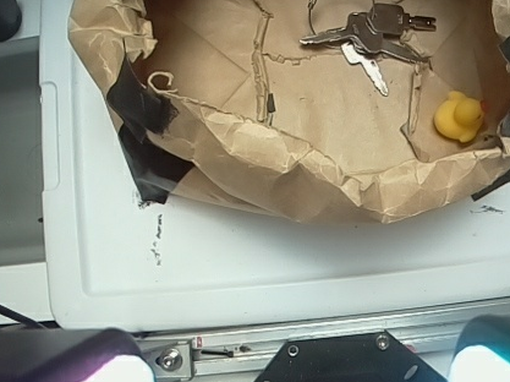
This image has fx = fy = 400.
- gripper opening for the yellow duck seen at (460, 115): 33 millimeters
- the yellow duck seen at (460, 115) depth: 287 millimeters
